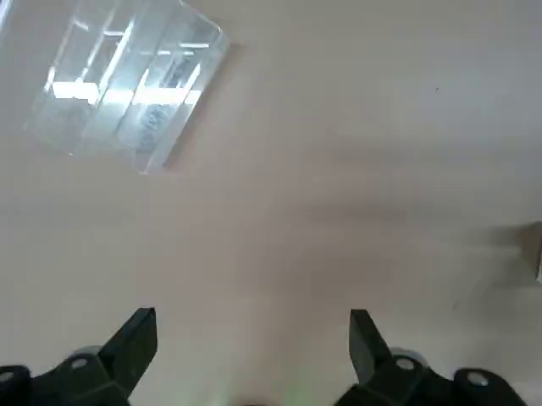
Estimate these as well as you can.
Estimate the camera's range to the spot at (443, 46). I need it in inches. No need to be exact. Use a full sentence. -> The spot at (443, 46) appears at a camera distance of 20 inches.
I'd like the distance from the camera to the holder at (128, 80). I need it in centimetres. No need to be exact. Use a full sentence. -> Looking through the camera, the holder at (128, 80) is about 51 centimetres away.
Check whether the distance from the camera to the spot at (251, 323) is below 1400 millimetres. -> Yes
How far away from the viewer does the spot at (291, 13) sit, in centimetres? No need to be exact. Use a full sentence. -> In camera coordinates, the spot at (291, 13) has a depth of 50 centimetres.
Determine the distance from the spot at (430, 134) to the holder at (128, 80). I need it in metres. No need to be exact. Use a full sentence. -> The direct distance between the spot at (430, 134) and the holder at (128, 80) works out to 0.49 metres.
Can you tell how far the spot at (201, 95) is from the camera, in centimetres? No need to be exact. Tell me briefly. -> The depth of the spot at (201, 95) is 53 centimetres.
